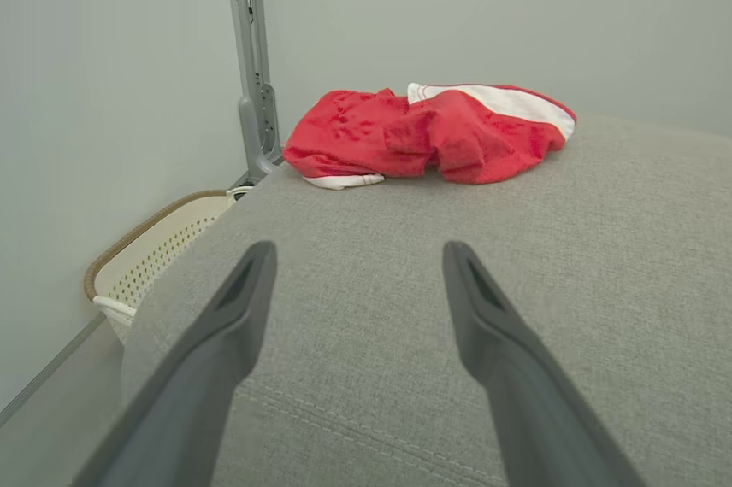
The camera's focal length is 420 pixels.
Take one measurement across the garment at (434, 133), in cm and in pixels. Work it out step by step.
Real size: about 27.2 cm
Edge pixels: (287, 140), (573, 128)
Size in pixels = sqrt((573 - 287)^2 + (140 - 128)^2) = 286 px
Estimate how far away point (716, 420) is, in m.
0.20
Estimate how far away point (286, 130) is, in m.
1.06
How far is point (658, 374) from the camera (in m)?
0.21
